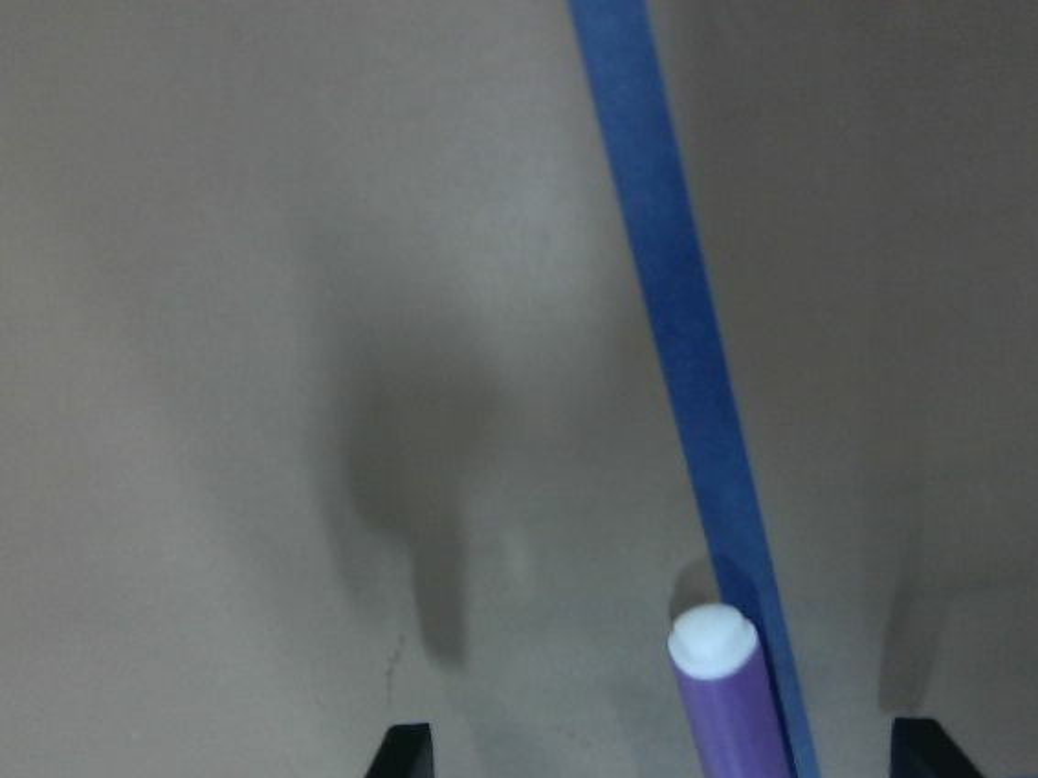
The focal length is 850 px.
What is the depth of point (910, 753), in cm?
13.8
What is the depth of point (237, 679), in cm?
17.0
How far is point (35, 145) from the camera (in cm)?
12.9
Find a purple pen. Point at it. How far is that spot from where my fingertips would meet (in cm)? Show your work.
Where the fingertips would meet: pixel (657, 748), depth ≈ 16.0 cm
Purple pen: pixel (716, 650), depth ≈ 14.2 cm
Forward = object depth − fingertip depth = 14.2 − 16.0 = -1.8 cm
Right of the fingertips ≈ 0.8 cm
Down from the fingertips ≈ -2.3 cm
Total distance = √(forward² + right² + down²) = √((-1.8)² + 0.8² + (-2.3)²) = 3.0 cm
